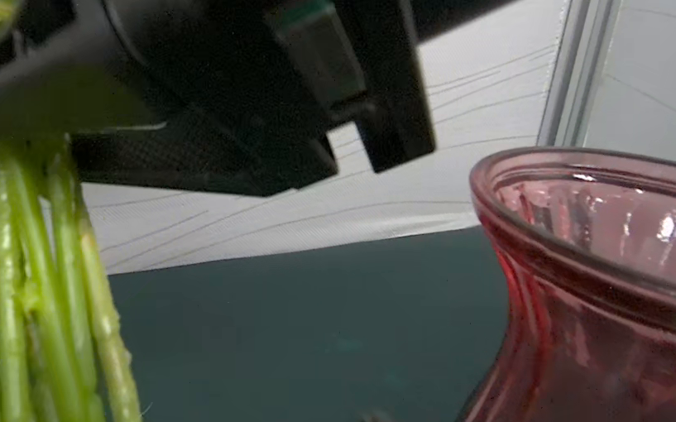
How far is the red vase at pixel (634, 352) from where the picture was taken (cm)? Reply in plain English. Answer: 17.1 cm or so.
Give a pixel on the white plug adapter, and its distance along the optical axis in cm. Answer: The camera can't see the white plug adapter from here.
